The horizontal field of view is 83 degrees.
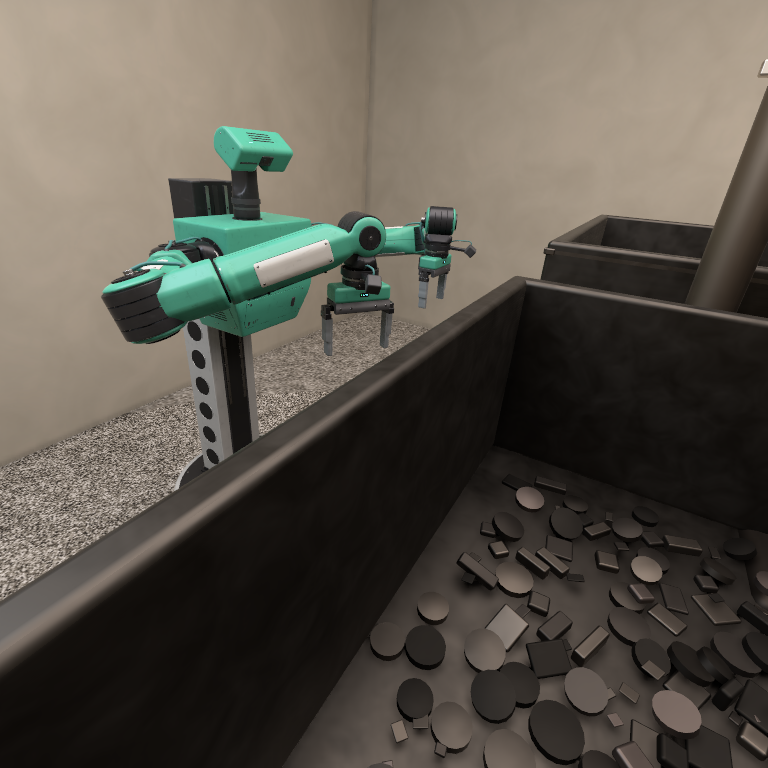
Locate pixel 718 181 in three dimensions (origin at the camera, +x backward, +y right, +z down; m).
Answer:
(-2.659, 2.044, -1.237)

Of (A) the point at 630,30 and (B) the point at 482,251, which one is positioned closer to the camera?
(A) the point at 630,30

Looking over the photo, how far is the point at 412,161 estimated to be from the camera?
11.673 feet

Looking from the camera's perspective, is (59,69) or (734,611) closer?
(734,611)

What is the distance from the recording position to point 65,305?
2046 mm

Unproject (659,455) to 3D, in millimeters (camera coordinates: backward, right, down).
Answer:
(-771, 488, 127)

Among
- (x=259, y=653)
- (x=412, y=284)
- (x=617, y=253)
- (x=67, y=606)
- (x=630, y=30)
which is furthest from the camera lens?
(x=412, y=284)

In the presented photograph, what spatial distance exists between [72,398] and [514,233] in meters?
3.089

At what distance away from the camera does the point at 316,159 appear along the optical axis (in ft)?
10.571

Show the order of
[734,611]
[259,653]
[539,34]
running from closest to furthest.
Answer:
[259,653], [734,611], [539,34]

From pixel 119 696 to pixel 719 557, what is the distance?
813 millimetres

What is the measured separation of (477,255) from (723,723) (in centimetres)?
342.5

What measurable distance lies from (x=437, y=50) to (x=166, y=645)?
3.936 m

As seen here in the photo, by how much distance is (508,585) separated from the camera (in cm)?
61.5

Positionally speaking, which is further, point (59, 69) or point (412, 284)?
point (412, 284)

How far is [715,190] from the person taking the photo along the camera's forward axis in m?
2.681

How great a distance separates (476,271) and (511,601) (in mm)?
3316

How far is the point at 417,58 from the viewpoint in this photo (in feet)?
10.688

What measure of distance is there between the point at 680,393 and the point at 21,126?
242.0 cm

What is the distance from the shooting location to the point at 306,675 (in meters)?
0.408

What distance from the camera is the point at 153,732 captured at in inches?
9.62

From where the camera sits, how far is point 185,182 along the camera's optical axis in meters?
1.168

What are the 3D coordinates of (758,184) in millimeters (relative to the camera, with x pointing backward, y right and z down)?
(-668, 575, -306)
